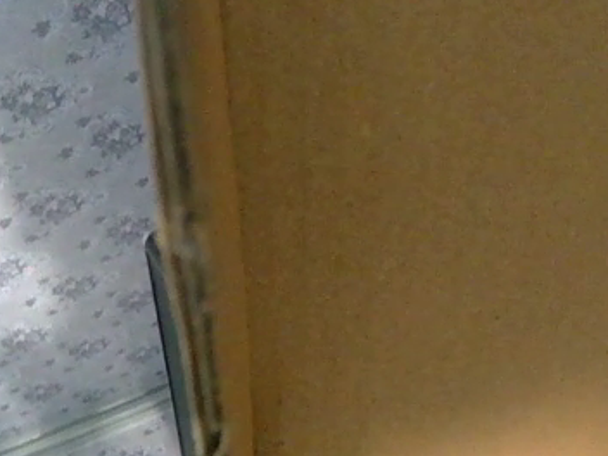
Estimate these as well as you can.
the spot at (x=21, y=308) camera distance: 66 cm
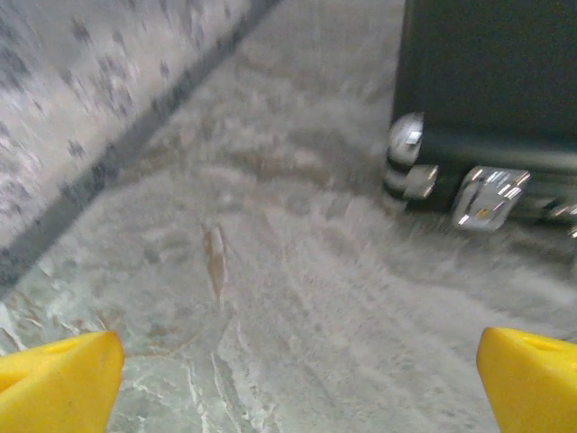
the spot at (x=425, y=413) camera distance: 16 cm
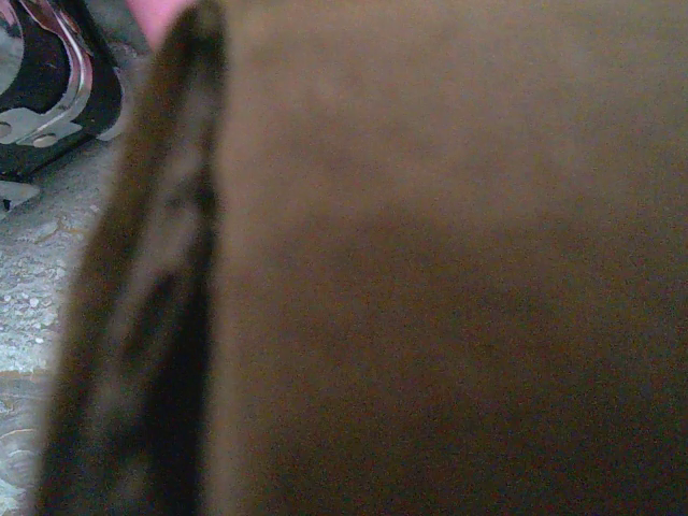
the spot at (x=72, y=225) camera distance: 14 cm
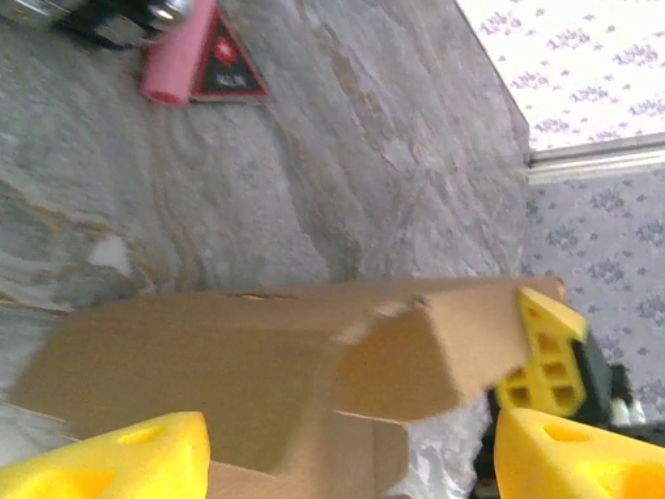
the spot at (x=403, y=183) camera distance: 47 cm
